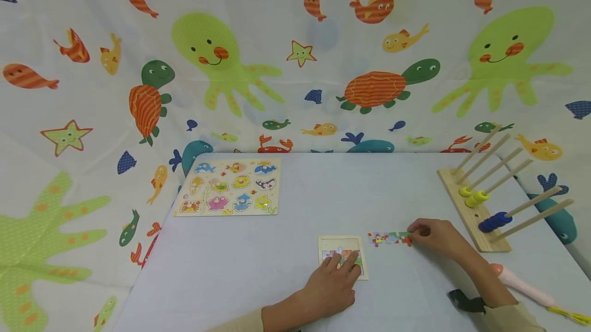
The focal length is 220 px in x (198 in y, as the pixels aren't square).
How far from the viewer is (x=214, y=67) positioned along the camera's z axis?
0.504 m

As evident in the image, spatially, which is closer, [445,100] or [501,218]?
[501,218]

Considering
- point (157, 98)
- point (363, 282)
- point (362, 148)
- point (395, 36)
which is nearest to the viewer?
point (395, 36)

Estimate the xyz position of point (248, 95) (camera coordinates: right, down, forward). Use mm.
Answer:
(-139, -208, 570)

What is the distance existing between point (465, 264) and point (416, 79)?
0.455 m

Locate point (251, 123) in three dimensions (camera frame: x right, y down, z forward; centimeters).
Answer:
(-14.9, -14.7, 65.9)

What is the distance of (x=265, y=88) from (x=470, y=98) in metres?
0.519

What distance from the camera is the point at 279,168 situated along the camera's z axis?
700mm

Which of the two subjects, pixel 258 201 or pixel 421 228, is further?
pixel 258 201

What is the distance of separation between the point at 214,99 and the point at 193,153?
0.831ft

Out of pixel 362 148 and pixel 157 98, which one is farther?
pixel 362 148

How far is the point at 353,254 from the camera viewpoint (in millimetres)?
506

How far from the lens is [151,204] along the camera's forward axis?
542 mm

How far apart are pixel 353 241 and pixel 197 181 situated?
19.79 inches

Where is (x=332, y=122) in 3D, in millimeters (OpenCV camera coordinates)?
(94, -142, 632)

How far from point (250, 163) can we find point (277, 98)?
0.264m

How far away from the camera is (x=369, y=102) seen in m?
0.571

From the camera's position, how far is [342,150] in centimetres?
74.6

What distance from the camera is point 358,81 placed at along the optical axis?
0.518 metres

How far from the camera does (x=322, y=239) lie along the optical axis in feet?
1.786

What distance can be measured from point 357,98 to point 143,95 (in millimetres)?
523

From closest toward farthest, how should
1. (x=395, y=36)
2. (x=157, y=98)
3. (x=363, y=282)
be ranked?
1. (x=395, y=36)
2. (x=363, y=282)
3. (x=157, y=98)

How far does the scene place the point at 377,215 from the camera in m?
0.577
